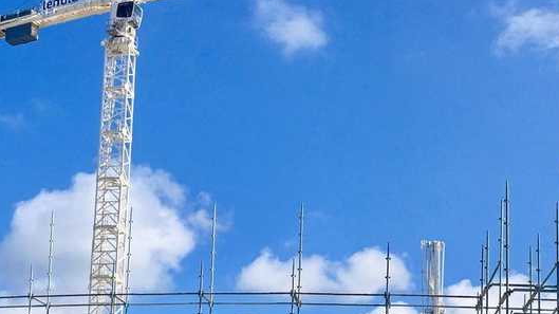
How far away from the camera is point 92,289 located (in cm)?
5582

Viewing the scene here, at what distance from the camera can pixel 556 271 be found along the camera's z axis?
19.2 m

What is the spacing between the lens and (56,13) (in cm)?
6510

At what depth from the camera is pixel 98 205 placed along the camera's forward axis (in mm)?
57495

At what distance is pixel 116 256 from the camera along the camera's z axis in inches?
2221

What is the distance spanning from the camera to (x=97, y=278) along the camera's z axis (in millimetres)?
55844

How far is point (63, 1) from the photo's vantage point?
2567 inches

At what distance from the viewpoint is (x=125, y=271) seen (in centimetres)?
5661

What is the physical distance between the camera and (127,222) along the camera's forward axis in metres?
57.4
